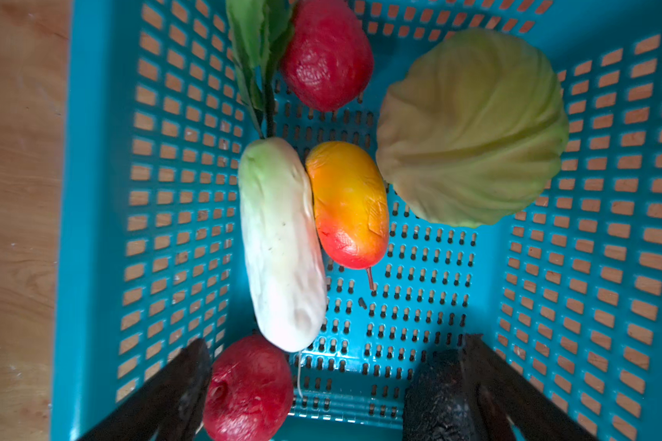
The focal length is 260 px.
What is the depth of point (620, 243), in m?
0.129
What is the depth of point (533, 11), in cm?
15.4
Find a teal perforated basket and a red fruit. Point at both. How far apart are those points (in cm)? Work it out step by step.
Teal perforated basket: at (583, 285), depth ≈ 14.4 cm
Red fruit: at (328, 58), depth ≈ 14.5 cm
Gap in the image plane ≈ 18.4 cm
Depth gap = 14.5 − 14.4 = 0.1 cm
Straight-line distance = √(gap in the image plane² + depth gap²) = √(18.4² + 0.1²) = 18.4 cm
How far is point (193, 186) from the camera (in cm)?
14.8
